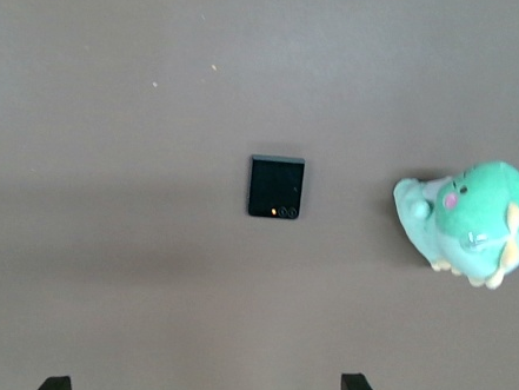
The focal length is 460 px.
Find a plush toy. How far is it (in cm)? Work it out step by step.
Position in the image: (473, 222)
Edge pixels: (461, 173), (484, 283)
Size in pixels = √((484 - 461)² + (283 - 173)²) = 112 px
Real size ≈ 12.1 cm
Distance = focal length × real size / size in pixels = 460 × 12.1 / 112 = 49.7 cm
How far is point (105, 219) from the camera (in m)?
0.643
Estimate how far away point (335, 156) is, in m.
0.617
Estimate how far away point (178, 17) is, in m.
0.579
